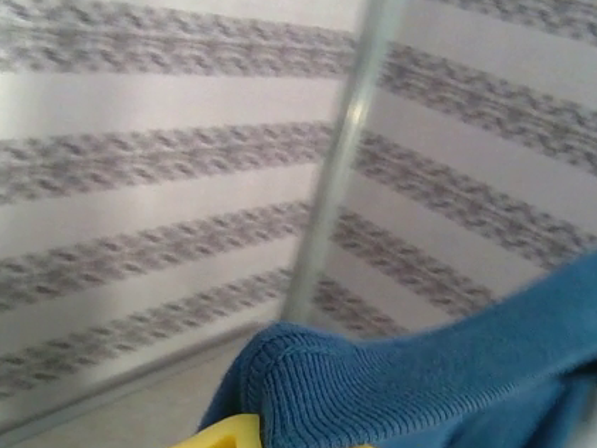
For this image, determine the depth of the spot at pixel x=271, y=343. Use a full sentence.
The range from the camera to the spot at pixel x=271, y=343 is 4 inches.
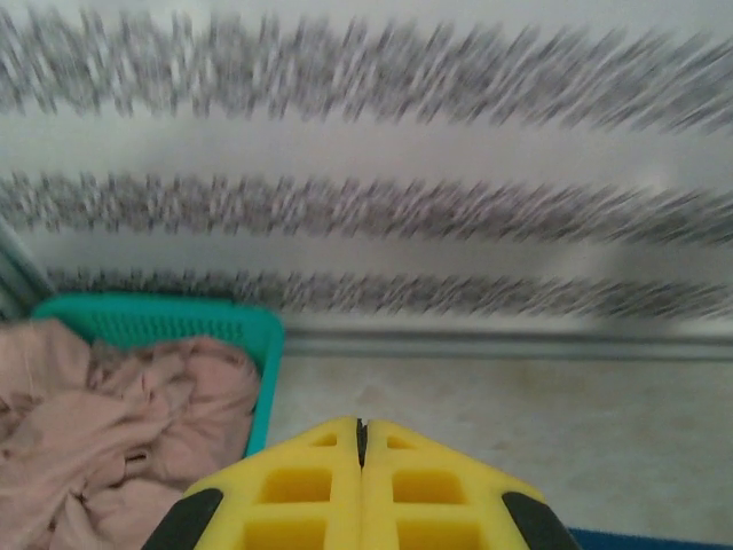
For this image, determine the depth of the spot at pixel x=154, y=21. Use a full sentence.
The range from the camera to the spot at pixel x=154, y=21 is 12 inches.
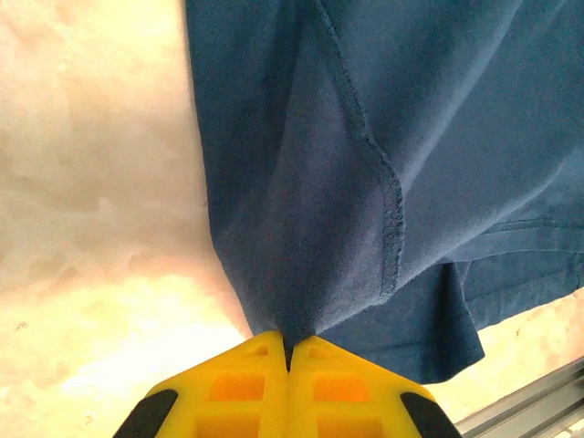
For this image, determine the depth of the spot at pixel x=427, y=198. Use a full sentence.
The range from the camera to the spot at pixel x=427, y=198 is 7 inches.
